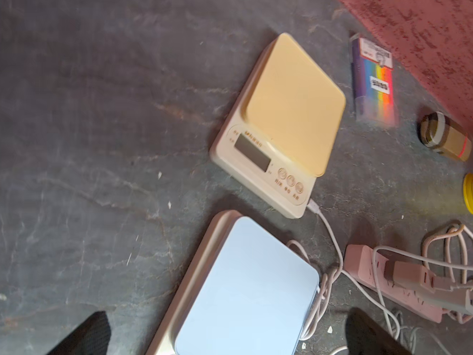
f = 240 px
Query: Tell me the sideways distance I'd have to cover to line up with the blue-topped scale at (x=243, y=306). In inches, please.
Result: Right: 0.6 inches
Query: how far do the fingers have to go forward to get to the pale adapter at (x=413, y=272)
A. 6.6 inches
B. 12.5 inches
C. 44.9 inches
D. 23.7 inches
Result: A. 6.6 inches
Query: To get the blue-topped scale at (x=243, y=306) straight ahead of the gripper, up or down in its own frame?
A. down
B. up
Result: A. down
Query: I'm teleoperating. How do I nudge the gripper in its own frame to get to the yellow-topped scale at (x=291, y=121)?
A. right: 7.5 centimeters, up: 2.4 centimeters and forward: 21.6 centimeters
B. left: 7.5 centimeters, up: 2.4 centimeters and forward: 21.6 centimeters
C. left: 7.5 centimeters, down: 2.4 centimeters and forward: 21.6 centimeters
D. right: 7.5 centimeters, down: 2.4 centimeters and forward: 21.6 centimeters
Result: A. right: 7.5 centimeters, up: 2.4 centimeters and forward: 21.6 centimeters
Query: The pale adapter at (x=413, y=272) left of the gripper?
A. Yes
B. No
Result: B. No
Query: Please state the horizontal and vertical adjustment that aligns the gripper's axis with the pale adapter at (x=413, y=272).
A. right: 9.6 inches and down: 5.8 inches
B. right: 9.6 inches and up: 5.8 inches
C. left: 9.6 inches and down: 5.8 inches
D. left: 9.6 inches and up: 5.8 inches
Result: A. right: 9.6 inches and down: 5.8 inches
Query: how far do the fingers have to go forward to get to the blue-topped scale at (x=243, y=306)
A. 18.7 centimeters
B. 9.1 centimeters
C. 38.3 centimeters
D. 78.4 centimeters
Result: B. 9.1 centimeters
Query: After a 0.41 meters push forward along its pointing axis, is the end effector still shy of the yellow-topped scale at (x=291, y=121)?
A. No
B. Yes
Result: A. No
